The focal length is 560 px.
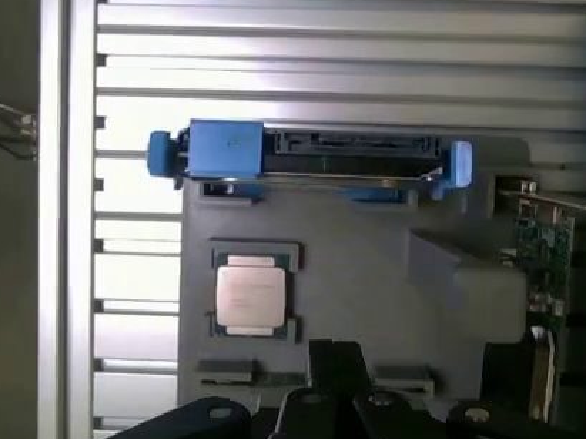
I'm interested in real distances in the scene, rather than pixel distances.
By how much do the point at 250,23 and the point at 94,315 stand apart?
21.6 centimetres

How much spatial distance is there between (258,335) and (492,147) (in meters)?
0.19

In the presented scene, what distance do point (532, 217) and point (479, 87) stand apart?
0.320 feet

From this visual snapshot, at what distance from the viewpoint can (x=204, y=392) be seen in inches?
13.60

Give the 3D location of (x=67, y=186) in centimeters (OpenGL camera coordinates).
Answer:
(-14.9, 2.2, -36.8)

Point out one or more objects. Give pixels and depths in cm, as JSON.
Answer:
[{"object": "grey holder", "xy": [374, 310], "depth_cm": 35.9}, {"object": "cpu", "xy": [254, 291], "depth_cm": 34.6}, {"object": "drive", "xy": [315, 157], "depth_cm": 20.5}, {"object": "green card", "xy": [539, 261], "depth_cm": 30.3}]

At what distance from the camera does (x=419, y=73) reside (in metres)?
0.36

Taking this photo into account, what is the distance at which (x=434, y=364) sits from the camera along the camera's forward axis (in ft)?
1.18

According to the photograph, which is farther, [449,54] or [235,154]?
[449,54]

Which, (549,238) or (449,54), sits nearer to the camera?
(549,238)

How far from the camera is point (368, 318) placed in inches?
14.17

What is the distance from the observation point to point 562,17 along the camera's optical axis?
35.2cm

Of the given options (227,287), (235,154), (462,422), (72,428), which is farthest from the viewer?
(72,428)

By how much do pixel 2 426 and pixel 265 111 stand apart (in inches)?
46.59

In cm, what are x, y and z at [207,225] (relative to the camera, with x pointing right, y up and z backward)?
(-5.4, -0.4, -35.6)

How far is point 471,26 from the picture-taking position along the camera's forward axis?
35.3cm

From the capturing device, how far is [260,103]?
1.177 ft

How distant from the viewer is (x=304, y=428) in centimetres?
9.8
